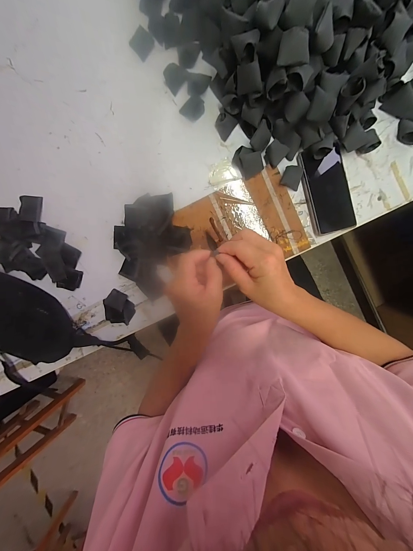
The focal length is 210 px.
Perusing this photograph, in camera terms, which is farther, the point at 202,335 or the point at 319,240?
the point at 319,240

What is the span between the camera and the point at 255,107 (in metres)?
0.358

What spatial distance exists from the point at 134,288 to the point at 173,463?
0.324 meters

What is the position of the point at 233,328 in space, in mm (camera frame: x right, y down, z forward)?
(49, 97, 396)

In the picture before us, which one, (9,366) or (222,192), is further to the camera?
(9,366)

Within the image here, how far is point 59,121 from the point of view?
0.439 metres

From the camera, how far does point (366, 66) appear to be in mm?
323

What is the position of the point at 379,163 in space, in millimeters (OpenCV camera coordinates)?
(325, -210, 401)

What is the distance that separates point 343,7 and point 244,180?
251 millimetres

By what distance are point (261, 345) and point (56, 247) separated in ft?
1.479

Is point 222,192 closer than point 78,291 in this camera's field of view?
Yes

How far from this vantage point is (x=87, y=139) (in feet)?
1.434

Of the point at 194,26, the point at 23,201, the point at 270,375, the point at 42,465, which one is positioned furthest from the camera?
the point at 42,465

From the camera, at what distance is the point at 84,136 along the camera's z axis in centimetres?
43.8

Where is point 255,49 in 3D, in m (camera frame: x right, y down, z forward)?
(0.073, -0.339, 0.320)

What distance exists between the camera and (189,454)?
0.707 feet

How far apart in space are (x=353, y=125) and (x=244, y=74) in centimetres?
21.0

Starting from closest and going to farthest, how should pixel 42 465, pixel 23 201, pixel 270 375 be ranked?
pixel 270 375 < pixel 23 201 < pixel 42 465

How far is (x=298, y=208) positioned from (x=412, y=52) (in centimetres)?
29.9

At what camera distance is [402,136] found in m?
0.382

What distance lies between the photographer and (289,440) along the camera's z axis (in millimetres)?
196

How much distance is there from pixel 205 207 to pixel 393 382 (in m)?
0.370

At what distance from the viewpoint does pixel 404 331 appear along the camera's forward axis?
0.883 metres
